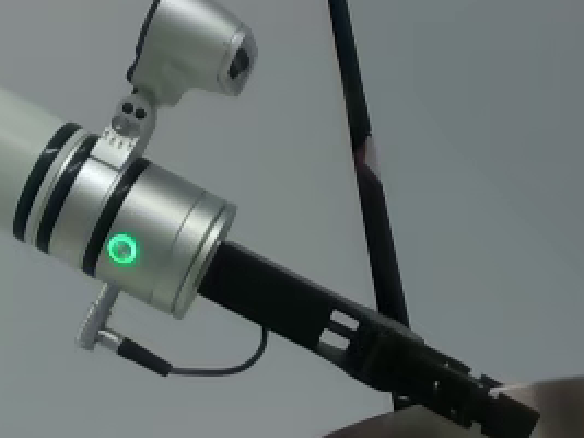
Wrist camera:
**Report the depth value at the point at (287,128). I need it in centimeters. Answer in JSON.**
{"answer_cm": 102.7}

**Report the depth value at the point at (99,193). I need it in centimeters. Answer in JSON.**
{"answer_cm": 52.4}

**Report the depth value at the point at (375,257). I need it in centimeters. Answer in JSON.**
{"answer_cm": 105.8}

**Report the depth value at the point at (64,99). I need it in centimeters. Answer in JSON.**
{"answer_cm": 94.5}

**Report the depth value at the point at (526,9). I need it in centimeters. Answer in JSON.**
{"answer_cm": 84.7}

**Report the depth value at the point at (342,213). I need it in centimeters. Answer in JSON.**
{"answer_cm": 104.6}

